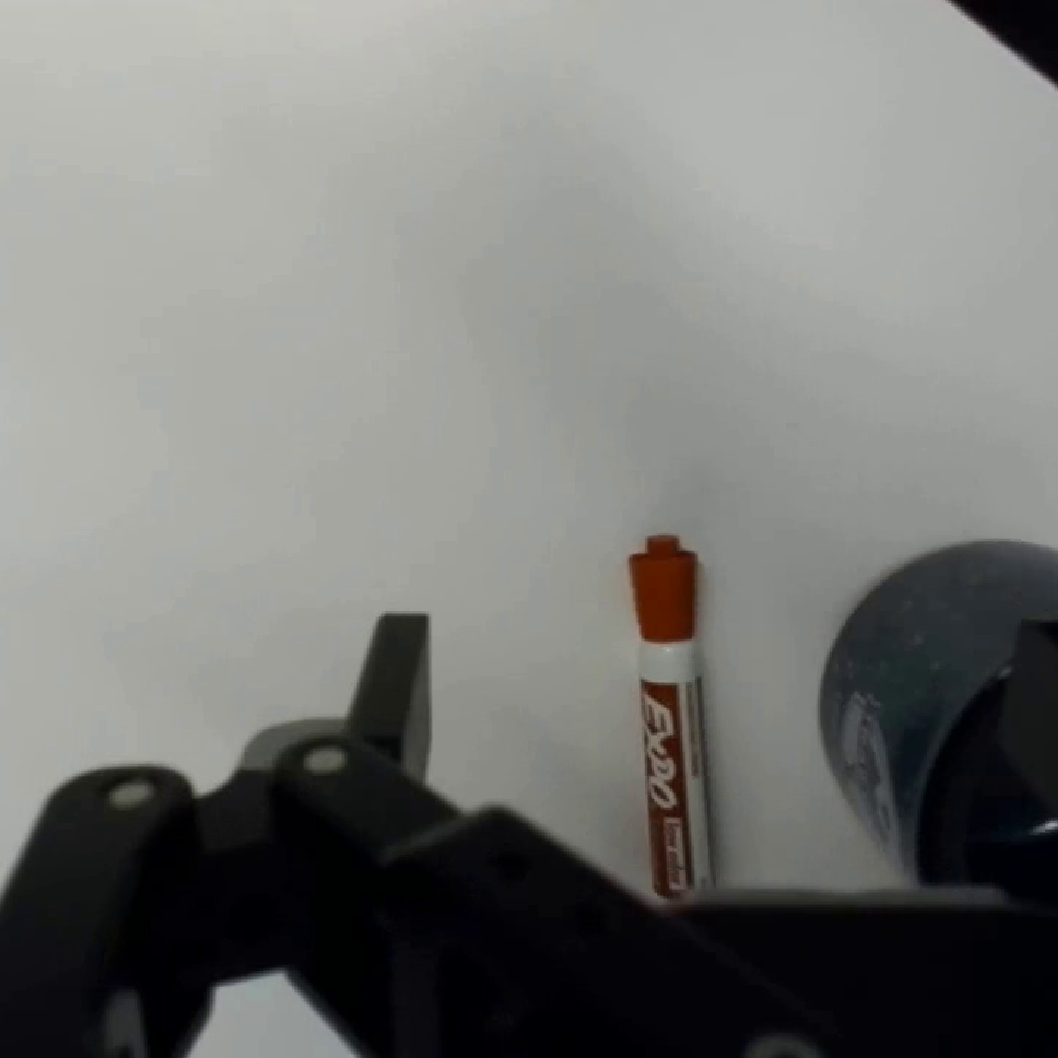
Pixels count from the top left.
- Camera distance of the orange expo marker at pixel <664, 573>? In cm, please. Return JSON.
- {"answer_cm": 29.5}
